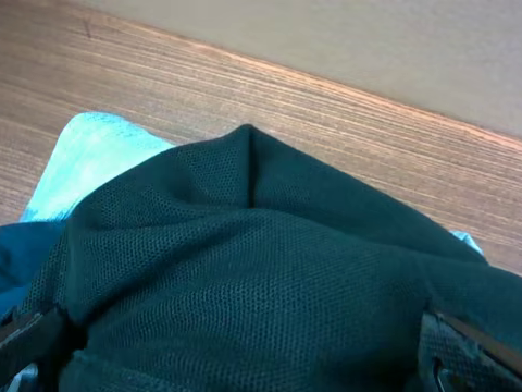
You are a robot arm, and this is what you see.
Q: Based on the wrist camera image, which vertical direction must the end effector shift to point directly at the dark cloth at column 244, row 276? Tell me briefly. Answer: Nudge it up.
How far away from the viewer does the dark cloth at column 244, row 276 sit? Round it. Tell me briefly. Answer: Depth: 9 cm.
